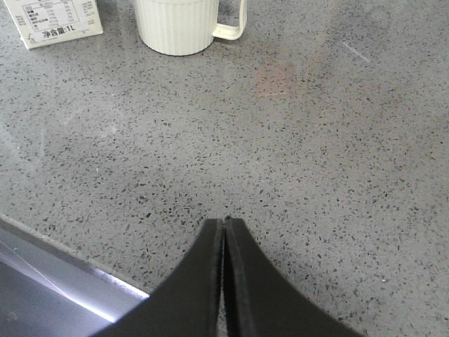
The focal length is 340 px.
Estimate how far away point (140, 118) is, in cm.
28.0
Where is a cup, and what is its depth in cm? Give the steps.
Location: (175, 27)
Edges: (138, 27), (244, 27)
Apparent size = 244 − 138 = 106 px
Actual size ≈ 9.7 cm
Depth = focal length × actual size ÷ apparent size = 340 × 9.7 ÷ 106 = 31.1 cm
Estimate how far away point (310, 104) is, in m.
0.304
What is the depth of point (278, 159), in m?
0.268
